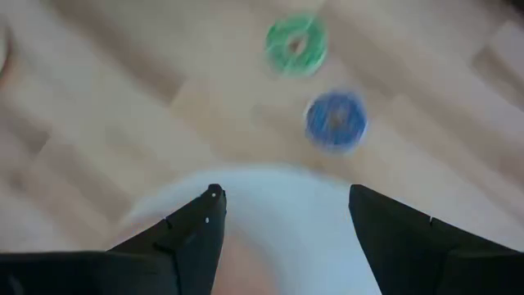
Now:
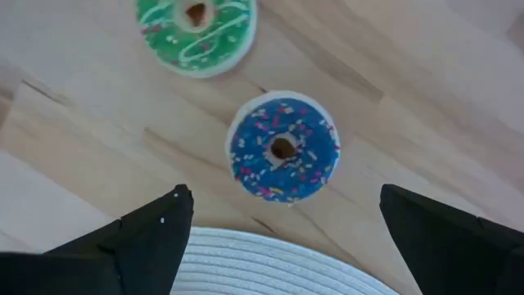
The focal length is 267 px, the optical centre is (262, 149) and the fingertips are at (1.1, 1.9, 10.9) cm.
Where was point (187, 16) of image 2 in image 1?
[290, 47]
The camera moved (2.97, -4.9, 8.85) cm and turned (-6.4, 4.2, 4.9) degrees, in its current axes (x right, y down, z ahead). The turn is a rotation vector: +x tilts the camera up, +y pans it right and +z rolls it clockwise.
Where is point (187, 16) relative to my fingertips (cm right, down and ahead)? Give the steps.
Same point in image 1: (290, 47)
Lens distortion: small
With the camera's turn undone = (290, 47) rotated by (6.4, -4.2, -4.9) degrees = (261, 10)
Disparity in x = 261 - 187 = 74 px
Pixels from centre = 261 - 262 = -1 px
Depth = (focal length × move right - pixels from centre × move ahead) / disparity = (267 × 2.97 - (-1) × 8.85) / 74 = (792.99 - (-8.85)) / 74 = 801.84 / 74 = 10.8 cm
Right of the camera = (x - centre x) × depth / focal length = (187 - 262) × 10.8 / 267 = -3.0 cm
Down from the camera = (y - centre y) × depth / focal length = (16 - 149) × 10.8 / 267 = -5.4 cm
From the fingertips = (right, down, depth) - fingertips = (-3.0, -5.4, 10.8) - (1.1, 1.9, 10.9) = (-4.1, -7.3, -0.1) cm
If I closed now, would that point be between the fingertips? no
